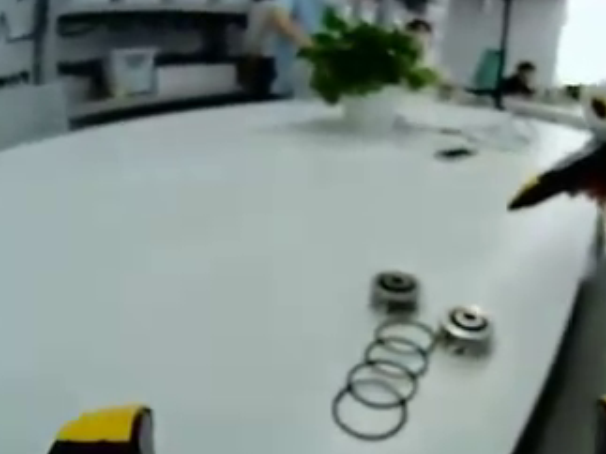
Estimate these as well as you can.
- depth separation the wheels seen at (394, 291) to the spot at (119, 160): 396 millimetres
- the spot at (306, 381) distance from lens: 239 millimetres
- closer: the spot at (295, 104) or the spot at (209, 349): The spot at (209, 349)
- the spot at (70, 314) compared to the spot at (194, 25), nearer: The spot at (70, 314)
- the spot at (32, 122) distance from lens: 1001 millimetres
